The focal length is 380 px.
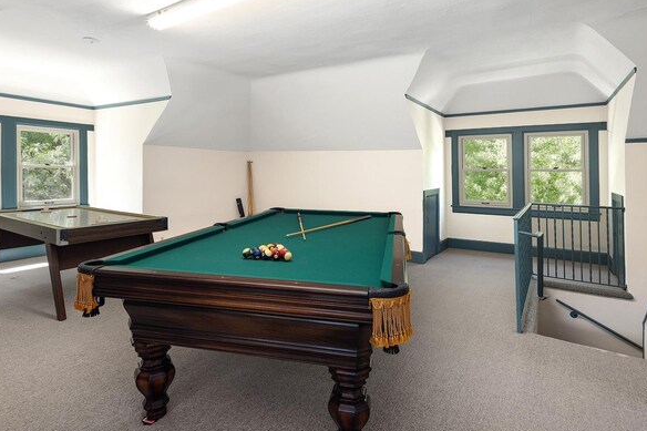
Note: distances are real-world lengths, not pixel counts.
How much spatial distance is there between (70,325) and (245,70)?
358 cm

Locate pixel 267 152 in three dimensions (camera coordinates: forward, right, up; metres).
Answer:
(6.50, -0.97, 1.09)

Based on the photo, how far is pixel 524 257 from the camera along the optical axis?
3.68 metres

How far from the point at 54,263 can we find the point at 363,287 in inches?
118

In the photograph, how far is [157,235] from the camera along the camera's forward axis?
551 cm

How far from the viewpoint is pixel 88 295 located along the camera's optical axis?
5.58 feet

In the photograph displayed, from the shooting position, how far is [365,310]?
1.40 metres

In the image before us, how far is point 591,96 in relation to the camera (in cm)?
529

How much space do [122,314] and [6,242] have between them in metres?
2.02

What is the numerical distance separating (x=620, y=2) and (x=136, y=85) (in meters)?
5.26

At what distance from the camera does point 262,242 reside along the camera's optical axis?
2.51m

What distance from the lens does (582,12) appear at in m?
3.34

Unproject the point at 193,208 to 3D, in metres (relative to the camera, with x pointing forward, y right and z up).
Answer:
(5.74, -2.00, 0.10)

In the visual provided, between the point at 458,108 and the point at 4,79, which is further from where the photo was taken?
the point at 458,108

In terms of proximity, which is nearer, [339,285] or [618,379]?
[339,285]

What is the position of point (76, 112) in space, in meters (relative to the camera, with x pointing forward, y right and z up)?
(5.71, -3.81, 1.59)

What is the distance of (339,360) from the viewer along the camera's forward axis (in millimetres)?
1563

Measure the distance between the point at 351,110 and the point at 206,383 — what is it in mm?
4102

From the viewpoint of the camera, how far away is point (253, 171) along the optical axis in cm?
664

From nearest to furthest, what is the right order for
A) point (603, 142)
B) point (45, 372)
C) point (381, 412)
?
point (381, 412), point (45, 372), point (603, 142)

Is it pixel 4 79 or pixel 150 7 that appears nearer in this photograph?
pixel 150 7

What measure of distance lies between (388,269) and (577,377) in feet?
5.34

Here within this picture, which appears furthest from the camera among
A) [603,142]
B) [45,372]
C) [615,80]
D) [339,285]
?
[603,142]
